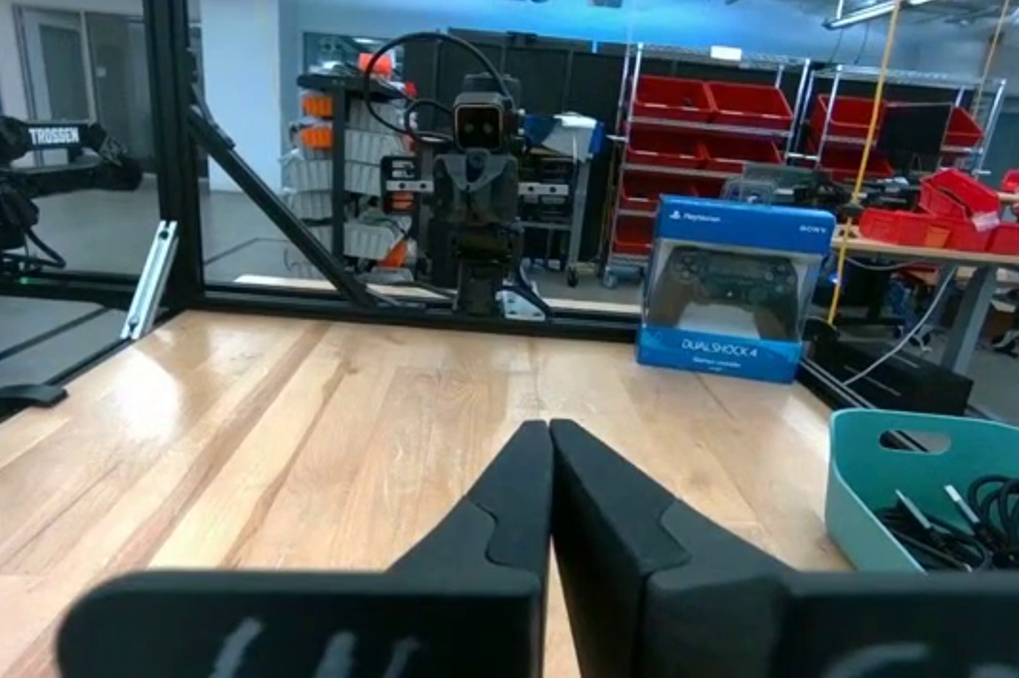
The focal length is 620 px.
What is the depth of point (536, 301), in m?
0.78
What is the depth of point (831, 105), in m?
3.67
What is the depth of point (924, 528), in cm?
37.2
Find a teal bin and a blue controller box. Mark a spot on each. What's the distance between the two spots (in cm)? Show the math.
Teal bin: at (991, 448), depth: about 40.3 cm
Blue controller box: at (738, 252), depth: about 63.2 cm
Offset across the image: about 17.7 cm
Depth offset = 63.2 - 40.3 = 22.9 cm
Distance = sqrt(offset across the image^2 + depth offset^2) = sqrt(17.7^2 + 22.9^2) = 28.9 cm
